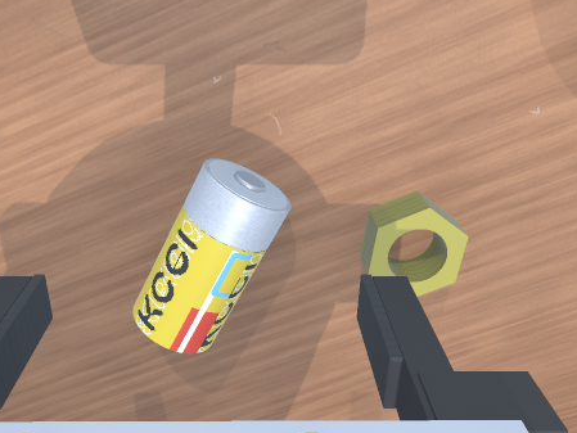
the battery located at (210, 256) depth (from camera) (inches): 5.7
the point at (117, 120) to the nut located at (427, 264) straight line (inches): 3.9
the point at (77, 206) range from camera (inches): 6.5
the point at (158, 10) distance from lens (inches): 5.7
estimated 3D distance, the point at (31, 89) to the battery located at (210, 256) (inches): 2.6
